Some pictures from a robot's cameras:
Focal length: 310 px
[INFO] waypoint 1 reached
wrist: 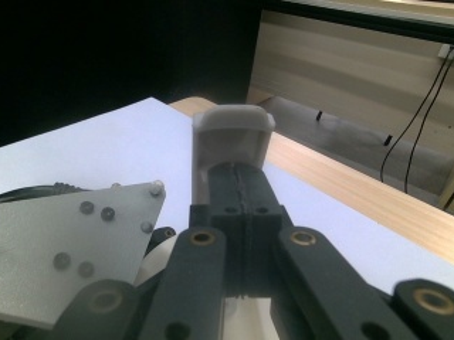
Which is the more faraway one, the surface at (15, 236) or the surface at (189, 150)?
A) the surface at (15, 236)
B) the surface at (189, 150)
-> B) the surface at (189, 150)
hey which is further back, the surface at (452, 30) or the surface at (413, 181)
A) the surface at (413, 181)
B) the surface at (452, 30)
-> A) the surface at (413, 181)
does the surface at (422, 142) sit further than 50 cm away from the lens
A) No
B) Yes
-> B) Yes
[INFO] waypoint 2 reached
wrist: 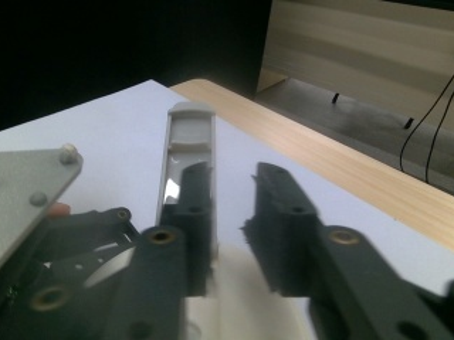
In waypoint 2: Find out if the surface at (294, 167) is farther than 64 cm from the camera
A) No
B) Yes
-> A) No
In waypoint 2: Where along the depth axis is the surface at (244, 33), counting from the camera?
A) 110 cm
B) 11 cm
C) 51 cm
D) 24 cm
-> A) 110 cm
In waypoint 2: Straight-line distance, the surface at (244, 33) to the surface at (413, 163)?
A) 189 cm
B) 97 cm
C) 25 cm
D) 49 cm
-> B) 97 cm
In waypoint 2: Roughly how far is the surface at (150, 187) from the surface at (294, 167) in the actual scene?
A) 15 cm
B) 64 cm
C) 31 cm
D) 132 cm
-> A) 15 cm
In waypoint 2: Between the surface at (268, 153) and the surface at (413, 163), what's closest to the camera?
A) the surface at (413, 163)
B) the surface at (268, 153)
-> B) the surface at (268, 153)
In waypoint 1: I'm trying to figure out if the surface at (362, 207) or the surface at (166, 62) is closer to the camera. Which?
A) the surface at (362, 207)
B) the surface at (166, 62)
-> A) the surface at (362, 207)
